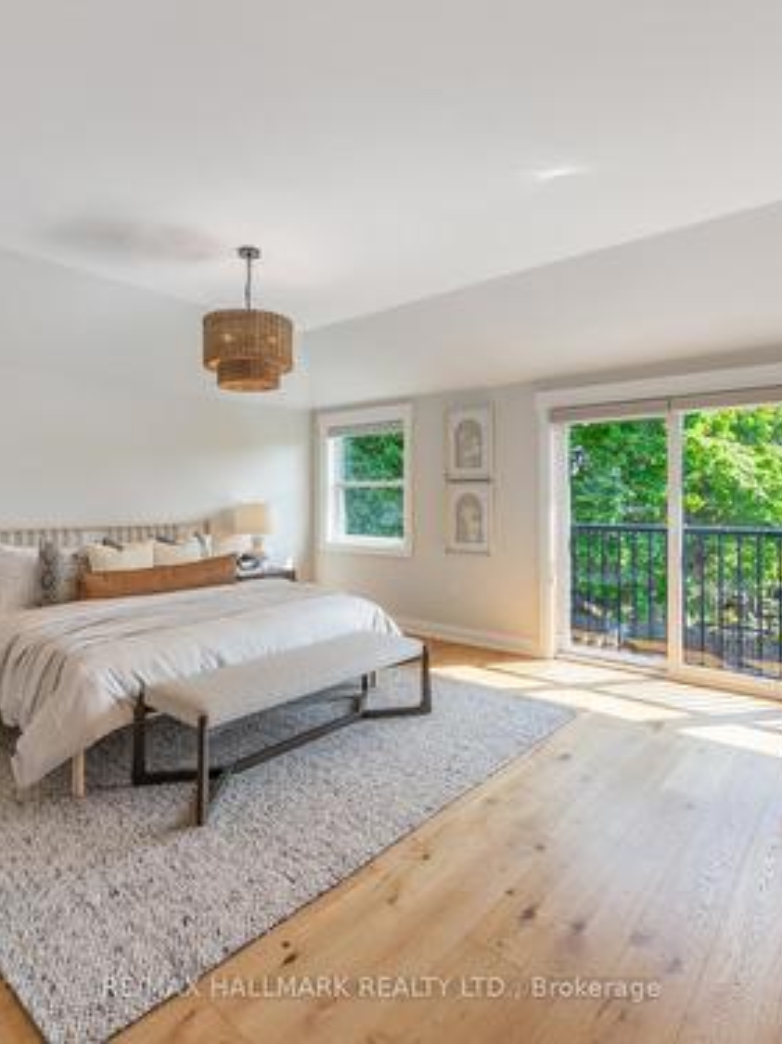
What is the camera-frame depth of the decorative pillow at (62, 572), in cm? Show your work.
Edges: (58, 542), (58, 604)
True span across the view ≈ 37.3 cm
Apparent span = 604 − 542 = 62 px
Focal length ≈ 590 px
Depth = focal length × true span / apparent span = 590 × 37.3 / 62 = 355.0 cm
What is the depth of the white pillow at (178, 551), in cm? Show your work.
Edges: (153, 554), (203, 549)
True span across the view ≈ 34.9 cm
Apparent span = √((203 − 153)² + (554 − 549)²) = 50 px
Depth = focal length × true span / apparent span = 590 × 34.9 / 50 = 411.8 cm
